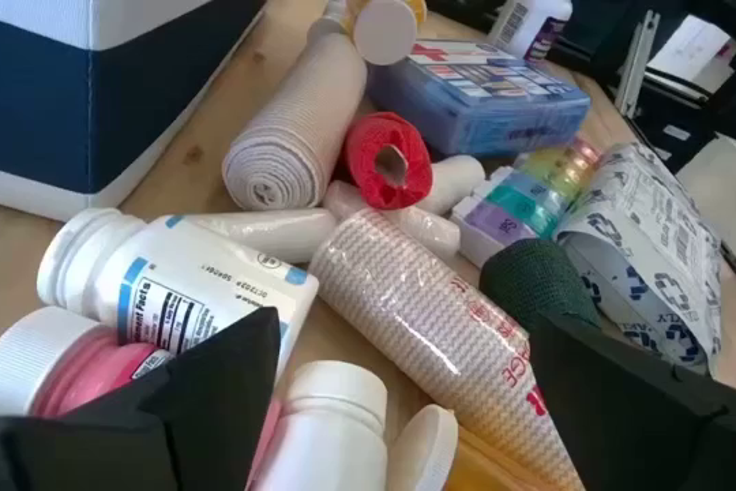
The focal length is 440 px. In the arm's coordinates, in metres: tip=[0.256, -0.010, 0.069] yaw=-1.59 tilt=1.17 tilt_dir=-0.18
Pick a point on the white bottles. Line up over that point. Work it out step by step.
White bottles: at (331, 434)
Going straight down, the gripper lands at: (343, 414)
Gap right in the image ≈ -0.005 m
Gap up in the image ≈ -0.007 m
Image right, in the arm's axes = (cos(yaw), sin(yaw)) = (cos(-1.59), sin(-1.59)) = (-0.019, -1.000)
Image up, in the arm's axes = (-sin(yaw), cos(yaw)) = (1.000, -0.019)
Move = gap right × image right + gap up × image up = -0.005 × (-0.019, -1.000) + (-0.007) × (1.000, -0.019) = (-0.007, 0.005) m
New position = tip + move = (0.256, -0.010) + (-0.007, 0.005) = (0.249, -0.005) m
Length of the move = √((-0.007)² + 0.005²) = 0.009 m
Already lined up (within 0.02 m)? 0.009 < 0.02, so yes
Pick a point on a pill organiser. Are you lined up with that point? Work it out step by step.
Pill organiser: at (540, 191)
Going straight down, the gripper lands at: (343, 414)
Gap right in the image ≈ 0.138 m
Gap up in the image ≈ 0.184 m
Image right, in the arm's axes = (cos(yaw), sin(yaw)) = (cos(-1.59), sin(-1.59)) = (-0.019, -1.000)
Image up, in the arm's axes = (-sin(yaw), cos(yaw)) = (1.000, -0.019)
Move = gap right × image right + gap up × image up = 0.138 × (-0.019, -1.000) + 0.184 × (1.000, -0.019) = (0.181, -0.141) m
New position = tip + move = (0.256, -0.010) + (0.181, -0.141) = (0.437, -0.151) m
Length of the move = √(0.181² + (-0.141)²) = 0.229 m
Lined up (within 0.02 m)? 0.229 ≥ 0.02, so no
